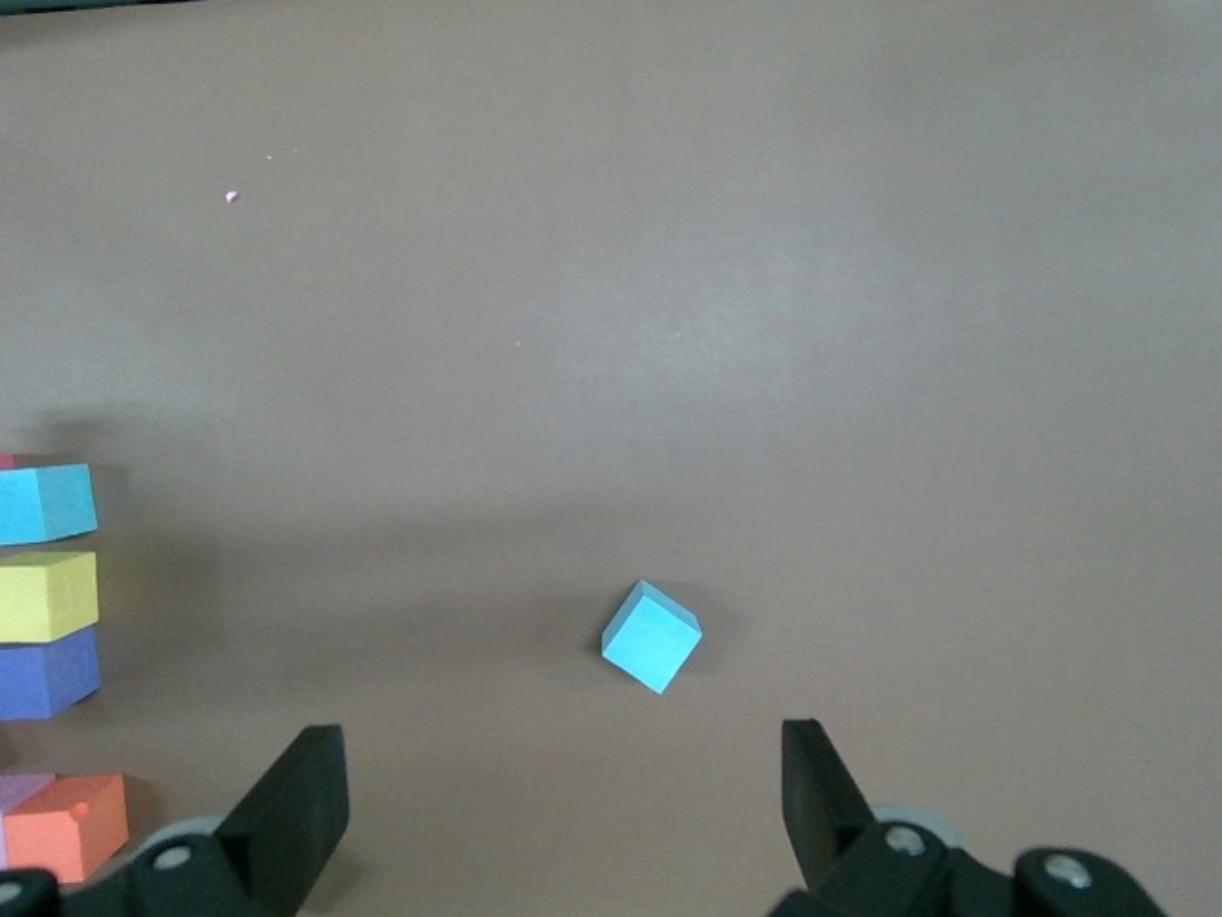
The light blue block at x=652, y=635 is roughly 65 millimetres across.
